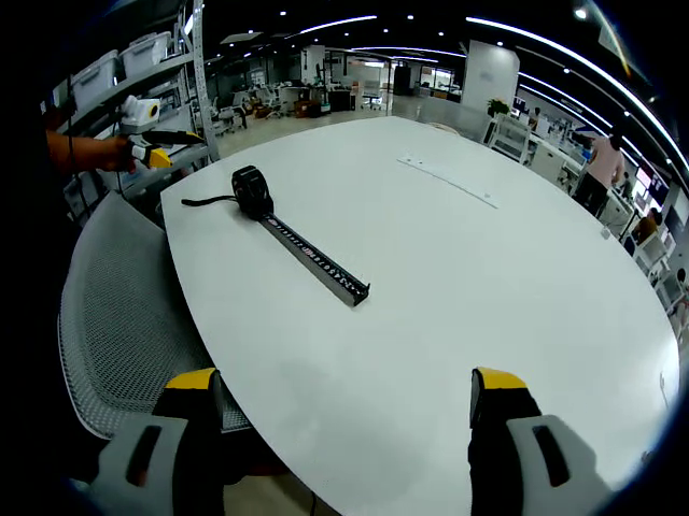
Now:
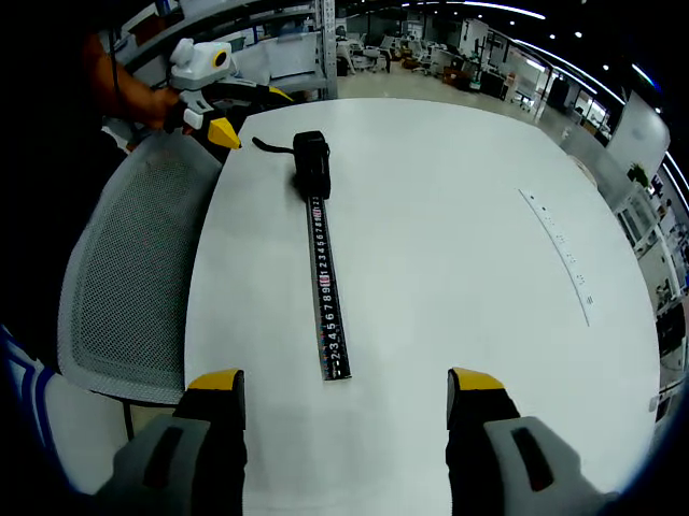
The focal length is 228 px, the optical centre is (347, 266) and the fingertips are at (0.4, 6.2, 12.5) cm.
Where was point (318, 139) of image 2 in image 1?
[251, 170]
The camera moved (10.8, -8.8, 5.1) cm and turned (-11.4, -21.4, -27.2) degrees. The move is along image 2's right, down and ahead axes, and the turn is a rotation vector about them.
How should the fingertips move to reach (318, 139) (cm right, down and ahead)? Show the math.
In image 1: (251, 170)
Lens distortion: large, but it has little effect on this depth
With the camera's turn undone = (251, 170) rotated by (11.4, 21.4, 27.2) degrees = (401, 101)
Shift in x = 401 − 318 = 83 px
Pixels from centre = 401 − 347 = 54 px
Depth = (focal length × move right − pixels from centre × move ahead) ÷ shift = (228 × 10.8 − 54 × 5.1) ÷ 83 = (2462.4 − 275.4) ÷ 83 = 2187 ÷ 83 = 26.3 cm
Right of the camera ≈ -3.9 cm
Down from the camera ≈ -16.6 cm
Offset = (right, down, depth) − fingertips = (-3.9, -16.6, 26.3) − (0.4, 6.2, 12.5) = (-4.3, -22.8, 13.8) cm
Would closing now pinch that exact spot? no
